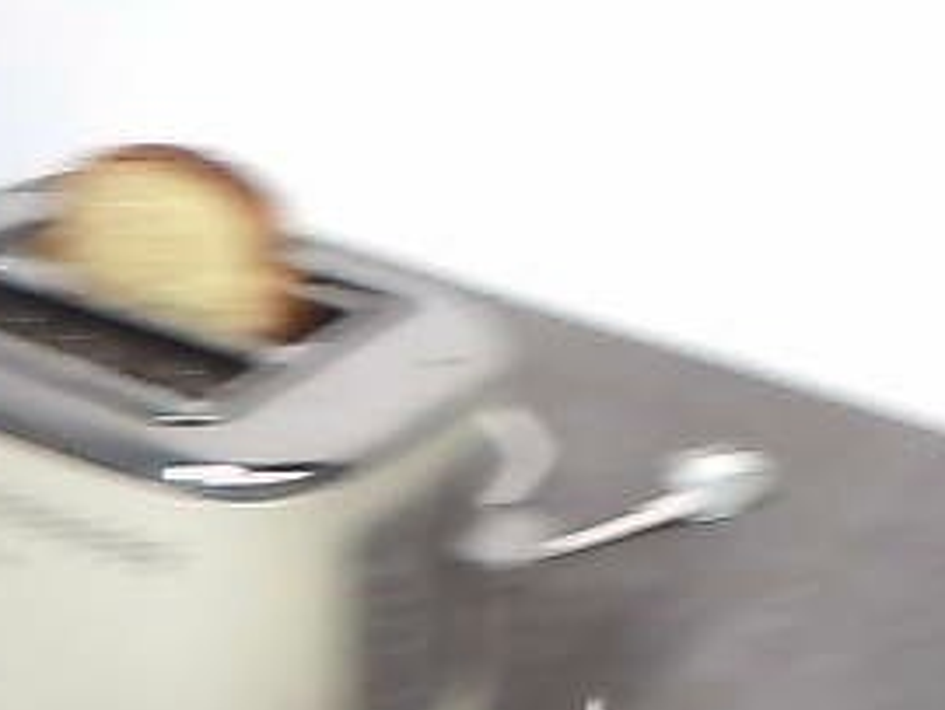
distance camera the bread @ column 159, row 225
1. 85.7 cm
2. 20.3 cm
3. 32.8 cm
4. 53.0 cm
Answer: 4.
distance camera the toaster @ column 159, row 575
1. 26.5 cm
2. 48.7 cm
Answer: 2.
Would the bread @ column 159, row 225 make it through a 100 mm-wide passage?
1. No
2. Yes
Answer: 2.
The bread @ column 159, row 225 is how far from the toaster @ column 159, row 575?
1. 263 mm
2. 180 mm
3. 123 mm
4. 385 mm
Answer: 3.
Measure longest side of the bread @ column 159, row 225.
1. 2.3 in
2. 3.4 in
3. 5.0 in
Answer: 2.
